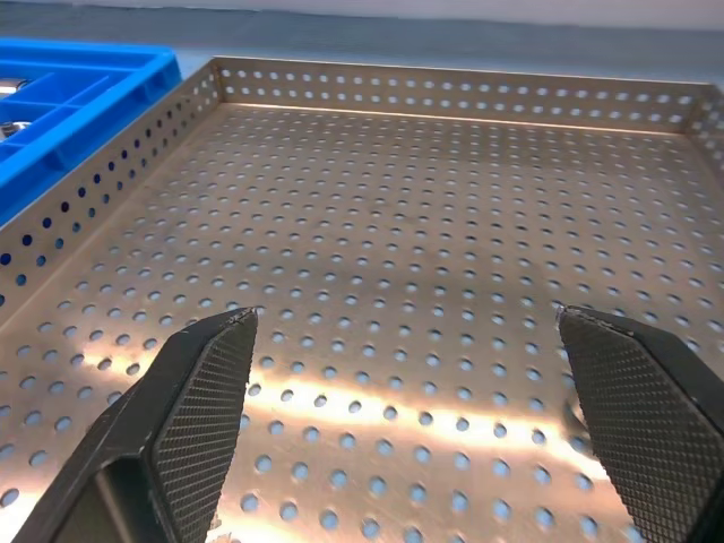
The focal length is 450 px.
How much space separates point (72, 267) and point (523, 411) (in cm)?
28.2

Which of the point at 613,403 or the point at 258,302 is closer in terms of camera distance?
the point at 613,403

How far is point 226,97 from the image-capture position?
45.5 centimetres

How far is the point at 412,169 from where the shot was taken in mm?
370

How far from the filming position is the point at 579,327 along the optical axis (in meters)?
0.095

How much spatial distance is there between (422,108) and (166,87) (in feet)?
0.768

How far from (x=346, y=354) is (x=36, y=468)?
14.8 cm

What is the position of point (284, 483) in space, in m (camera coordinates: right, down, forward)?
(-0.029, 0.088, 0.185)

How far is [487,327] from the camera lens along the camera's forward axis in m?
0.245

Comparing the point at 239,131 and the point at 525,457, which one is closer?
the point at 525,457

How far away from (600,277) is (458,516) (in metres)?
0.175

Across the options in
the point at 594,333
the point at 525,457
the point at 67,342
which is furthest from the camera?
the point at 67,342

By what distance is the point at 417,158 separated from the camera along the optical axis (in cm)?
37.8

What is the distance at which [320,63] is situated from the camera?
411mm

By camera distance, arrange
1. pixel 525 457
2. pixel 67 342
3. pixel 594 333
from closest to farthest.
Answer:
pixel 594 333 < pixel 525 457 < pixel 67 342

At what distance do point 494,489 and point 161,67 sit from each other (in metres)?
0.398

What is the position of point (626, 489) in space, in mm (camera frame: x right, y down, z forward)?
(48, 38, 77)

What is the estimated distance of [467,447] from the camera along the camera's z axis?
196 mm

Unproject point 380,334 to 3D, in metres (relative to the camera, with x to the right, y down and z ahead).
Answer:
(0.014, 0.033, 0.243)

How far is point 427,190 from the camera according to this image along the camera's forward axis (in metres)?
0.345

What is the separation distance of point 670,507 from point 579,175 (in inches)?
13.25

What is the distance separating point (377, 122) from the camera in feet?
1.384

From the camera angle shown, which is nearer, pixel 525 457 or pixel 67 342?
pixel 525 457
